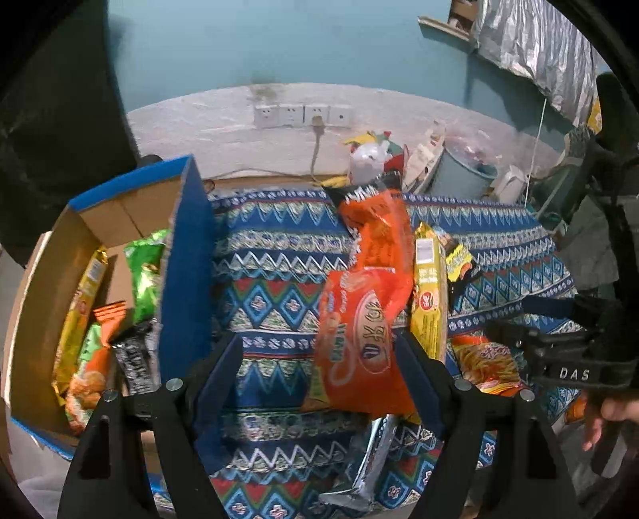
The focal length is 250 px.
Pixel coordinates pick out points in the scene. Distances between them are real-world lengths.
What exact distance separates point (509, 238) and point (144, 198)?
0.53m

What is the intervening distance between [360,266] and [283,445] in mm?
184

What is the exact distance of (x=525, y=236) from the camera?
29.6 cm

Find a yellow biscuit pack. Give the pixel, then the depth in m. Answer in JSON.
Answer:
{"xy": [429, 295], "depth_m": 0.217}

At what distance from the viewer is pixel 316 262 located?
27.8cm

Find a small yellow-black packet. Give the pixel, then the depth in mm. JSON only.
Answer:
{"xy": [459, 260], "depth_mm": 268}

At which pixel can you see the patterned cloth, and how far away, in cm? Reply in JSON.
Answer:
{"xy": [271, 255], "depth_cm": 26.9}

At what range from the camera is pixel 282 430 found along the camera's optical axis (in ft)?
0.57

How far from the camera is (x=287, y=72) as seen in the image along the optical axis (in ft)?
1.83

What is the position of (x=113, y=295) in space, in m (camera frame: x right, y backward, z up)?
(-0.266, -0.238, -0.033)

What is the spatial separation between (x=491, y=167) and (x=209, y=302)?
0.90 m

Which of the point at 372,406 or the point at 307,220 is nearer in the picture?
the point at 372,406

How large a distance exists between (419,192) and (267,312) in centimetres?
77.7

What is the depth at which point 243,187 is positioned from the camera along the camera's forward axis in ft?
2.85

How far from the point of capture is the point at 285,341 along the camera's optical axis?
0.725ft

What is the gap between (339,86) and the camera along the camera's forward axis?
615 mm

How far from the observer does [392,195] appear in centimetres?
24.5

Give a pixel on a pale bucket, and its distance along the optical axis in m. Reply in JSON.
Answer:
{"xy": [459, 175], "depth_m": 0.688}

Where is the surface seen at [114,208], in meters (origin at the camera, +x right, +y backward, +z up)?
(-0.267, -0.234, 0.081)

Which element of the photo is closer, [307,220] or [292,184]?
[307,220]

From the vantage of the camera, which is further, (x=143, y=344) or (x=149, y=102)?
(x=149, y=102)

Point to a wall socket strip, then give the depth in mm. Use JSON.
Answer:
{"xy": [303, 116], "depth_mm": 695}

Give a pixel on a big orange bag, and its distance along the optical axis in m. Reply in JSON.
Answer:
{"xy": [359, 319], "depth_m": 0.201}
